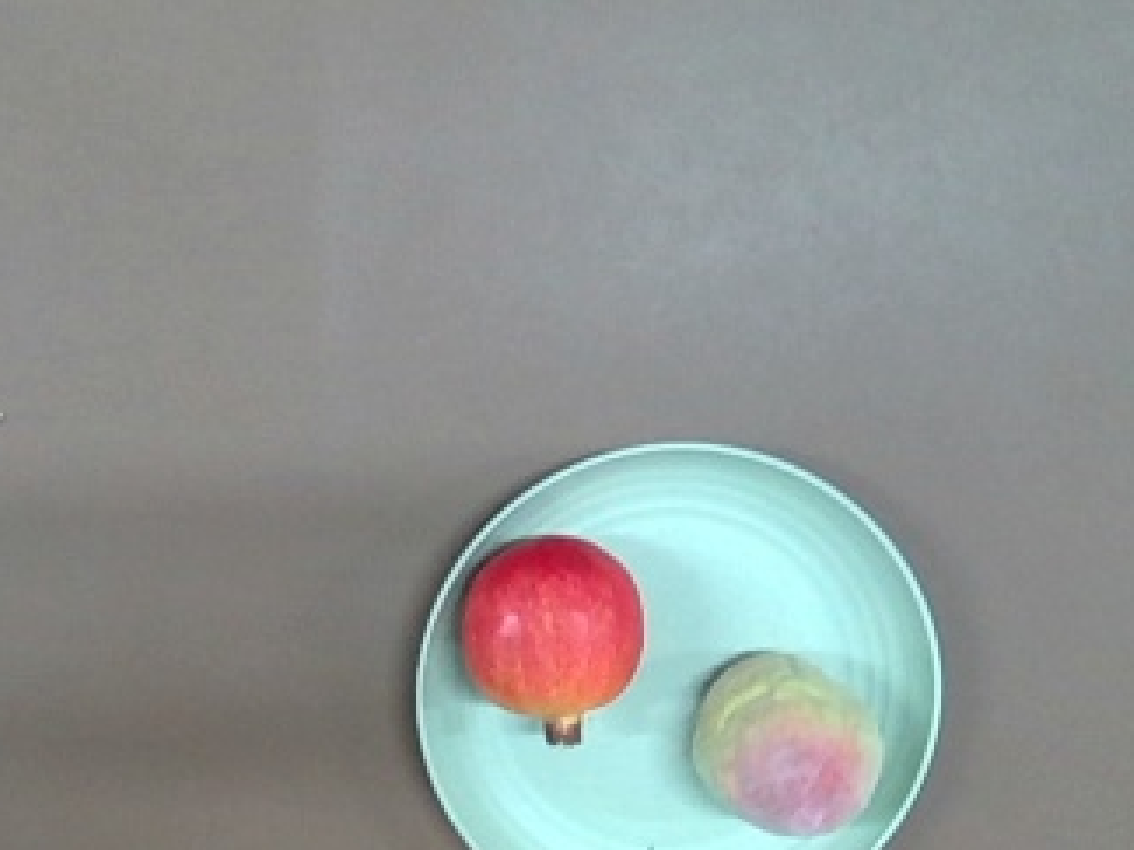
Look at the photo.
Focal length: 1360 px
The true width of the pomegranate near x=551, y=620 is 3.1 inches.
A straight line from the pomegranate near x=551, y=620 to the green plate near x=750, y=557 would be 4.3 inches long.
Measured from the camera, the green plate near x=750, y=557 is 23.5 inches away.
